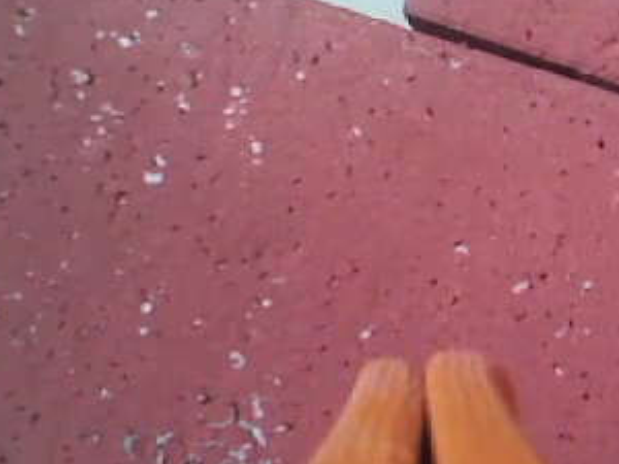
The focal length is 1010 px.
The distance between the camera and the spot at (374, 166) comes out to 0.206 metres.
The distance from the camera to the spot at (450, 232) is 0.201 metres.
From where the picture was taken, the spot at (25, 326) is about 0.220 metres away.
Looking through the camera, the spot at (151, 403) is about 0.212 metres away.
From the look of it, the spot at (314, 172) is 0.208 metres from the camera.
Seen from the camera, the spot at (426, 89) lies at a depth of 0.205 metres.
